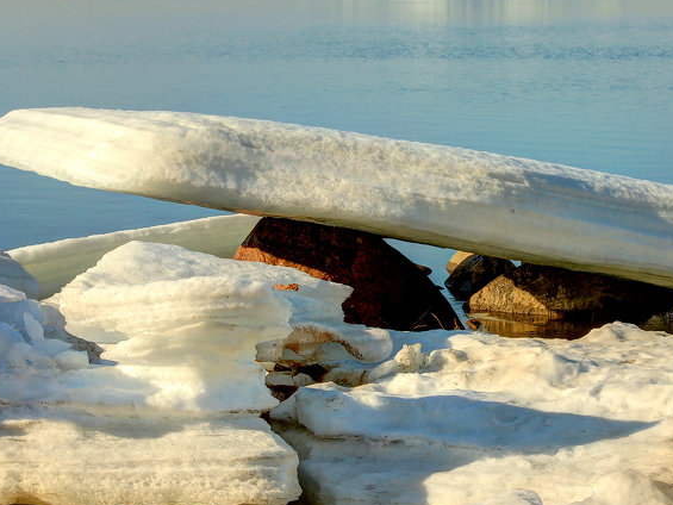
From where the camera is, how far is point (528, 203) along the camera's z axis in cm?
539

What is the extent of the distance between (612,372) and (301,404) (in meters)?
1.22

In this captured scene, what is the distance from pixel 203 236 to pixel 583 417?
13.1 feet

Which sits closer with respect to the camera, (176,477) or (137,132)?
(176,477)

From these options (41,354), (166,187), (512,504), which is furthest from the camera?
(166,187)

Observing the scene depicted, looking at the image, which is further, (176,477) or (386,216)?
(386,216)

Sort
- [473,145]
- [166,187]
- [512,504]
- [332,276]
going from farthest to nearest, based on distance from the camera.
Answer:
[473,145] → [332,276] → [166,187] → [512,504]

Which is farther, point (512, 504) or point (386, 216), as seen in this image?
point (386, 216)

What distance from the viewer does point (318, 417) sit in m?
4.13

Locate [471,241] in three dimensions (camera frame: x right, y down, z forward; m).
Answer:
(0.64, -0.05, 5.45)

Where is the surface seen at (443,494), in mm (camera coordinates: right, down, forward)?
(349, 792, 3723)

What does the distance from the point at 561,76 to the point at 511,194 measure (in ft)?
44.1

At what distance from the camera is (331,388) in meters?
4.30

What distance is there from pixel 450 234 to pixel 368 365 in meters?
0.92

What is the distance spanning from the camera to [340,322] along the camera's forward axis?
5109 mm

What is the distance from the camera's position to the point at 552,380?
14.3 feet

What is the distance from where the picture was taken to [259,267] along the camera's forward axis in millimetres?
5495

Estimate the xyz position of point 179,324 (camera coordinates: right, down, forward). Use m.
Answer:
(-0.48, 0.23, 3.65)

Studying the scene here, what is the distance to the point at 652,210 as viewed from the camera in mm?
5491

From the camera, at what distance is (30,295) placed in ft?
18.1

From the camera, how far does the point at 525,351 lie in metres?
4.63

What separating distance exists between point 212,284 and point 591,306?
12.0 feet

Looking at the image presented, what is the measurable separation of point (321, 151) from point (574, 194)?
122 centimetres
